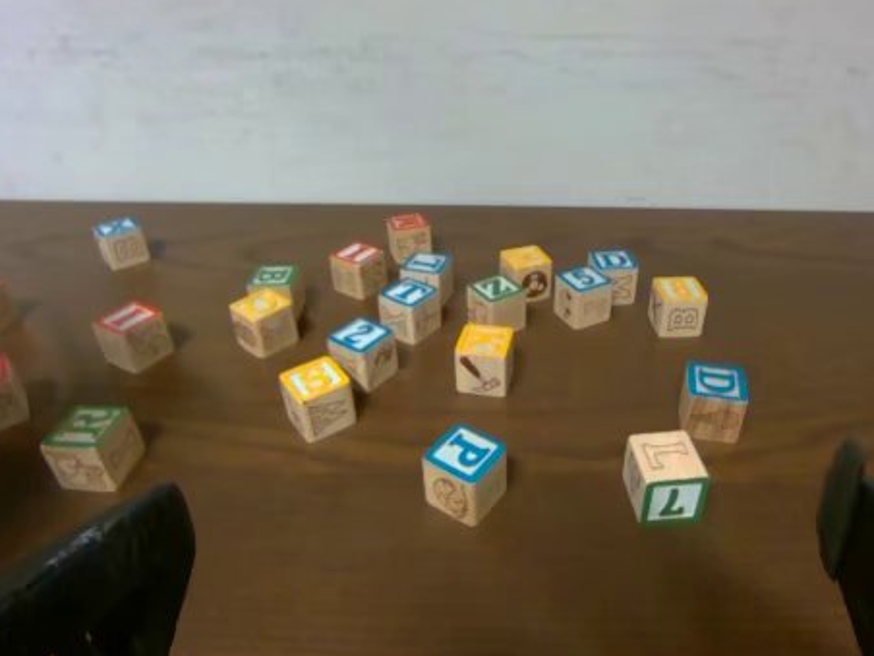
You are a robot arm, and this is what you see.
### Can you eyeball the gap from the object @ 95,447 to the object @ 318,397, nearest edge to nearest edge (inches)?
2.8 inches

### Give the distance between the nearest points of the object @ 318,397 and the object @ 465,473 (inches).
2.7 inches

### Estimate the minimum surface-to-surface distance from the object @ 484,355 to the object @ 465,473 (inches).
2.4 inches

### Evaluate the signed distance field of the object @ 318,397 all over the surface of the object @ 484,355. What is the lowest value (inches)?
2.3 inches

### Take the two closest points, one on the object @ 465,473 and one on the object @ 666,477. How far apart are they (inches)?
2.2 inches

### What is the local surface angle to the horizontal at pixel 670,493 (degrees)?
88 deg

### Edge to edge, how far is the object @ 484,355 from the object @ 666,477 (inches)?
3.4 inches

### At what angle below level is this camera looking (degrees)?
34 deg

